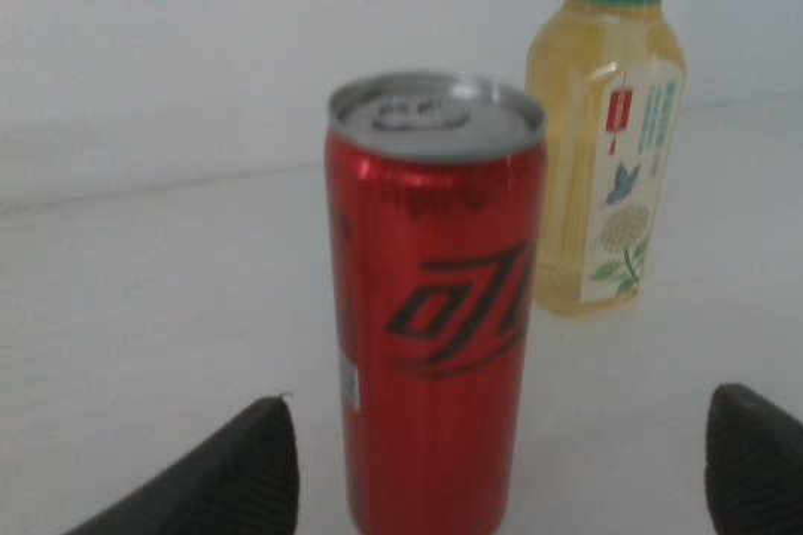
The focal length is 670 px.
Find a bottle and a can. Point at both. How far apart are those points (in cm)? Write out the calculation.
Bottle: at (604, 58), depth: about 27.7 cm
Can: at (435, 151), depth: about 15.0 cm
Difference in the image plane: about 8.5 cm
Depth difference = 27.7 - 15.0 = 12.7 cm
Total distance = sqrt(difference in the image plane^2 + depth difference^2) = sqrt(8.5^2 + 12.7^2) = 15.3 cm
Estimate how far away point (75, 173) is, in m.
0.432
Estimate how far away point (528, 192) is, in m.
0.162
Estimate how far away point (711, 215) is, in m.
0.439
